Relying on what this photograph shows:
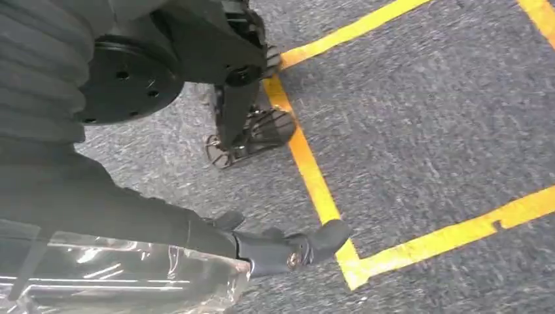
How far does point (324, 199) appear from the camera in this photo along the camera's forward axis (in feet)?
1.955

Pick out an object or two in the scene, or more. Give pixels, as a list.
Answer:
- clear bag (117, 278)
- carpet (425, 130)
